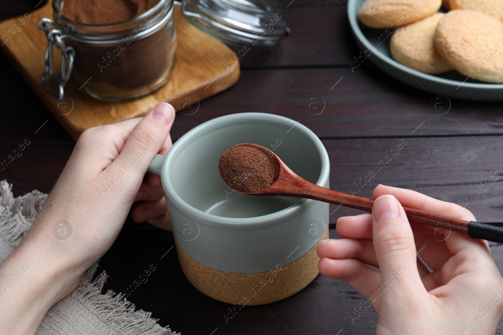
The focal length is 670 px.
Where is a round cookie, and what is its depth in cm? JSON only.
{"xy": [419, 46], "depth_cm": 49.1}
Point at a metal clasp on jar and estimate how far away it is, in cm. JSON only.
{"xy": [65, 56], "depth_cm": 46.8}
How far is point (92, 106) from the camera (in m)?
0.499
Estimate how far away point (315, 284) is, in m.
0.387
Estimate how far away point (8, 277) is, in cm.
36.1
